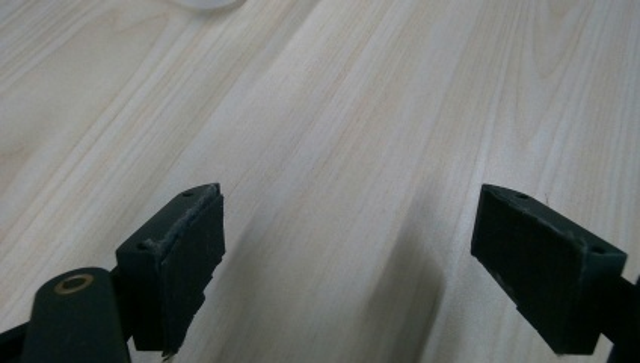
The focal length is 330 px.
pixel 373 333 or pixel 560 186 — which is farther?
pixel 560 186

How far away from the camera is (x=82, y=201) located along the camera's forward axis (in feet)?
0.38

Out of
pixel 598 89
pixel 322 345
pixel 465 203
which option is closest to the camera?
pixel 322 345

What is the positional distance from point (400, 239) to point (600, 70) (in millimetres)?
132

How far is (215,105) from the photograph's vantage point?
5.27 inches

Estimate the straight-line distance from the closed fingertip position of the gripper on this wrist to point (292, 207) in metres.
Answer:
0.02

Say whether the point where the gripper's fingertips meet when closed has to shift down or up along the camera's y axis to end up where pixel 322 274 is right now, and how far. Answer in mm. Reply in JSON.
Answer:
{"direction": "down", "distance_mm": 24}

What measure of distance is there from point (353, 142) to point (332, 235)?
3.8 centimetres

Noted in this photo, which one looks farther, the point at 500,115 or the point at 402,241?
the point at 500,115

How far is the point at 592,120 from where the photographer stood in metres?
0.14

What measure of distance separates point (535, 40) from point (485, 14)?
0.089ft

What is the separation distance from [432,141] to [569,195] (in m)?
0.06

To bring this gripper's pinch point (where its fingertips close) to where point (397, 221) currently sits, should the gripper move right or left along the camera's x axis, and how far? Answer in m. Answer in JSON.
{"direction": "right", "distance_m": 0.019}

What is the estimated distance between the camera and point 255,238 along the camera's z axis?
11.6 centimetres

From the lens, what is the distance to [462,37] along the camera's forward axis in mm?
156

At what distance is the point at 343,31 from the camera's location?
15.3 centimetres

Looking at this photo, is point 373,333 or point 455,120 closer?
point 373,333

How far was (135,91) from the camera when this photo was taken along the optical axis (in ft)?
0.44

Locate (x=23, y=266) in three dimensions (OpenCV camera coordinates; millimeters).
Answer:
(-98, 28, 107)

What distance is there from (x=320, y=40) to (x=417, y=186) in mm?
80

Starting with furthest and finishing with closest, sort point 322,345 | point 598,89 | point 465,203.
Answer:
point 598,89, point 465,203, point 322,345

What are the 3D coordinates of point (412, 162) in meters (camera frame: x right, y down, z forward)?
(0.037, -0.008, 0.130)

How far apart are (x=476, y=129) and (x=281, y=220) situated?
0.294 ft

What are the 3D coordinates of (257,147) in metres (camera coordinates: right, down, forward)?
(-0.025, -0.013, 0.128)

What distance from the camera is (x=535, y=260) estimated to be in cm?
7.2

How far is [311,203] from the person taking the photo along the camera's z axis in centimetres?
12.2

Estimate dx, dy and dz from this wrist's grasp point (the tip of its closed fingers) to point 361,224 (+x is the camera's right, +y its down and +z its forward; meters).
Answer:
(0.006, 0.008, 0.007)
